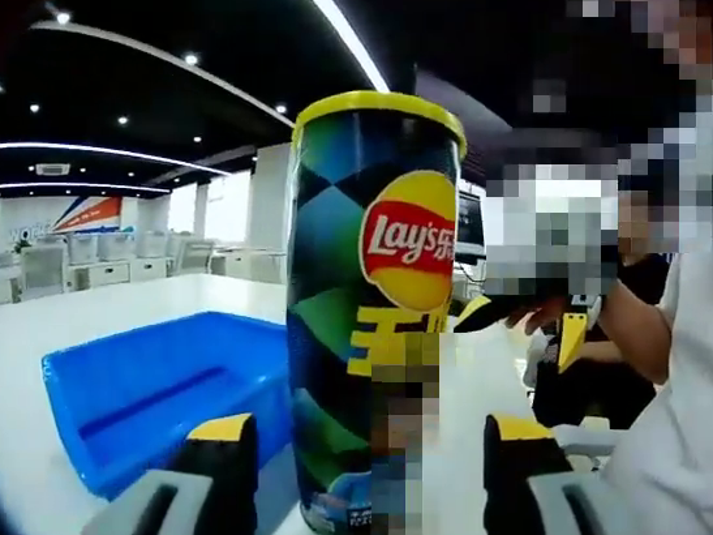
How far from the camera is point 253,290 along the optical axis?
0.836 metres

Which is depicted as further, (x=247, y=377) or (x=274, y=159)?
(x=274, y=159)

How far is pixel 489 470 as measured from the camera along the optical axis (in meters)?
0.067

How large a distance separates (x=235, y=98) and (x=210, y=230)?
10.488 ft

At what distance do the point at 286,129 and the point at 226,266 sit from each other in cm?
242.5

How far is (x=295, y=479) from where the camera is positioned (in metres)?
0.148

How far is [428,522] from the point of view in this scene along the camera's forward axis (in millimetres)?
110

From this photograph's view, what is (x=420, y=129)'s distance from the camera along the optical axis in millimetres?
78

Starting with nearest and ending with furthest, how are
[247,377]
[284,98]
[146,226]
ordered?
[247,377]
[284,98]
[146,226]

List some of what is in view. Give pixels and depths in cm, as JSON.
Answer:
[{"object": "chip container", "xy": [374, 309], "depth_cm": 8.1}, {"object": "yellow lid", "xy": [378, 105], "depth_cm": 7.5}]

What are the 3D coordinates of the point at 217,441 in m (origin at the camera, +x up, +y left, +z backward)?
(-0.061, 0.052, -0.076)

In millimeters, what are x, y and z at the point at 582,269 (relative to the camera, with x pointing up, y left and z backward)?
(3, -202, -187)

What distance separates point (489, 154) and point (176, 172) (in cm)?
654.4

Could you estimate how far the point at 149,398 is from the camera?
19.4 centimetres

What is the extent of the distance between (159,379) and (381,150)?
0.292 metres

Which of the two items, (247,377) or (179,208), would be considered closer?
(247,377)

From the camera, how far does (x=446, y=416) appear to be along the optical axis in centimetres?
23.4

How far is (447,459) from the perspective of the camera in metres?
0.171
